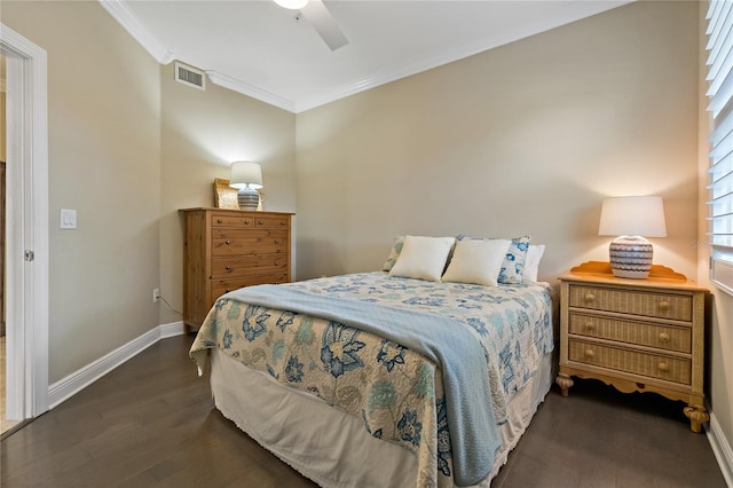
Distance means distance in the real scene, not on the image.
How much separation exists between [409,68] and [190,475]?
359 centimetres

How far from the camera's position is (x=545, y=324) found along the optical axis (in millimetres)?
2043

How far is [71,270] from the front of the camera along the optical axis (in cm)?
213

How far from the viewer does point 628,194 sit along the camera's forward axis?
7.54 feet

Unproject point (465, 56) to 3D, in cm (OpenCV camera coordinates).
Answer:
(91, -172, 299)

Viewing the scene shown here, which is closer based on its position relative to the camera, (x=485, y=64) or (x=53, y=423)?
(x=53, y=423)

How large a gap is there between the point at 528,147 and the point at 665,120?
83 cm

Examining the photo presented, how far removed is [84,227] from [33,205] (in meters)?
0.43

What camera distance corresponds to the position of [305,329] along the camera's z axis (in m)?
1.41

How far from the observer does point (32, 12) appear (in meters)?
1.82

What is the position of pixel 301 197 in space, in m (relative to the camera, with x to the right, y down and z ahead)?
(-0.87, -0.63, 4.41)

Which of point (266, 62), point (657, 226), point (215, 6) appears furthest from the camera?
point (266, 62)

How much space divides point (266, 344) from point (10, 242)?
5.15 feet

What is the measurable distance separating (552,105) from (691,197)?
3.64 ft

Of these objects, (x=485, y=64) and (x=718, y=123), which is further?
(x=485, y=64)

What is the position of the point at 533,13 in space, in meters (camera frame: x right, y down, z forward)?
(1.28, -1.78, 2.52)

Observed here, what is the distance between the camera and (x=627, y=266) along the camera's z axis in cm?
207

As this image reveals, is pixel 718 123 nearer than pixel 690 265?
Yes

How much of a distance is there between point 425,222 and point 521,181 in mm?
945

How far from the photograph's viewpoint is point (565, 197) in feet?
8.30

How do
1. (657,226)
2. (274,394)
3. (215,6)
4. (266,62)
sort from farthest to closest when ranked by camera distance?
(266,62) → (215,6) → (657,226) → (274,394)

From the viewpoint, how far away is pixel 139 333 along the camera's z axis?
113 inches

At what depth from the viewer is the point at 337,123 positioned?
400cm
